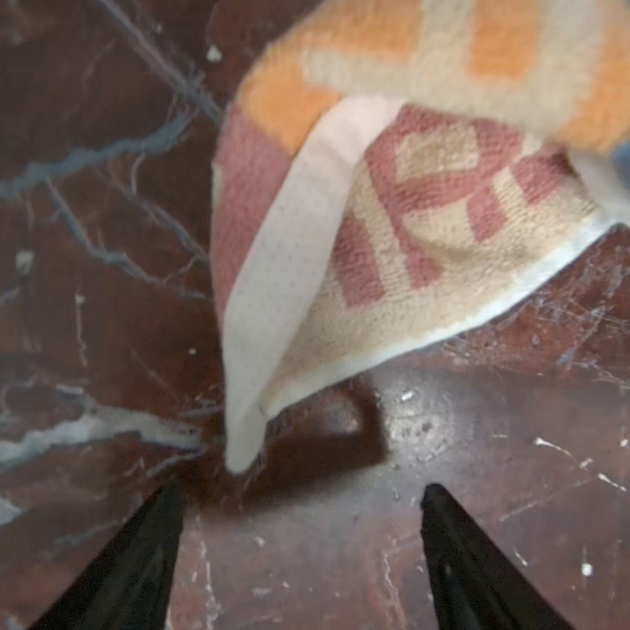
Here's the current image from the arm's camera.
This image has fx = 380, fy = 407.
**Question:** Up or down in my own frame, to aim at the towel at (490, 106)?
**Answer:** up

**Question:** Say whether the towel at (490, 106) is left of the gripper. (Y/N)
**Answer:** N

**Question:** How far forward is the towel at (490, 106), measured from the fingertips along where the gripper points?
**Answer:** approx. 1 centimetre

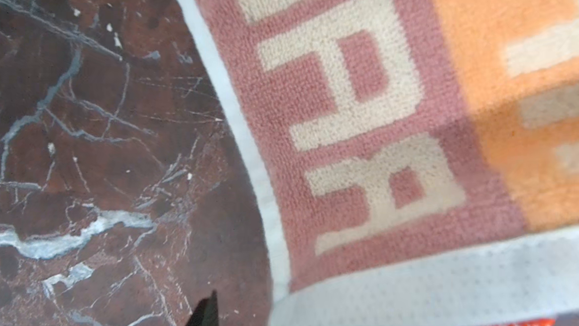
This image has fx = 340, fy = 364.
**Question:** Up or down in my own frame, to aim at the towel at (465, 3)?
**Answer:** up

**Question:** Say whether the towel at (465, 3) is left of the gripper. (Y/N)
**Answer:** N

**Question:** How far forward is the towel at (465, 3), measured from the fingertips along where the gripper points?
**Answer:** approx. 3 centimetres

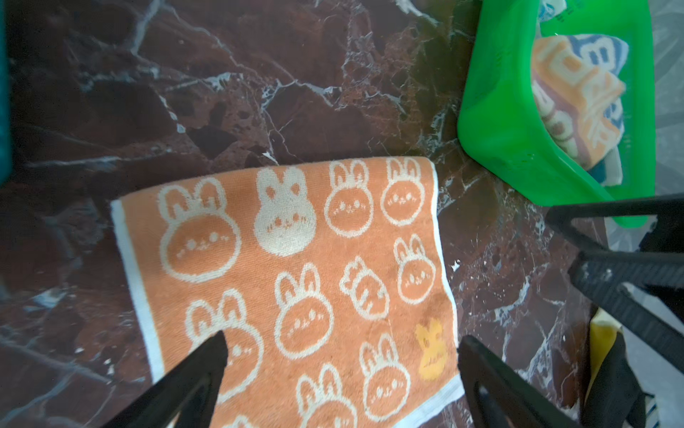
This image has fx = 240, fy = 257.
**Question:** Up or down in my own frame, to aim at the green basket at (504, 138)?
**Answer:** up

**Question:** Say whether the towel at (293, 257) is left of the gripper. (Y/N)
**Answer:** Y

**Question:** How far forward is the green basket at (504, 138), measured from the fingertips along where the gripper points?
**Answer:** approx. 18 centimetres

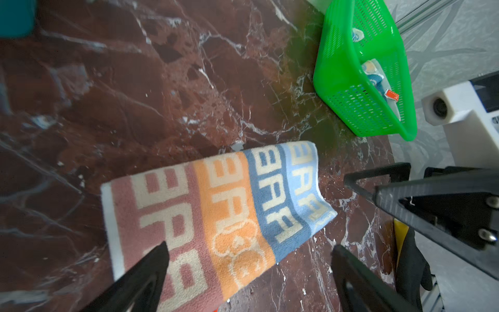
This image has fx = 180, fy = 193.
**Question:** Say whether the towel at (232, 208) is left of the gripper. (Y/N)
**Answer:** Y

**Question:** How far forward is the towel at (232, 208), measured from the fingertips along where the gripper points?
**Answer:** approx. 9 centimetres

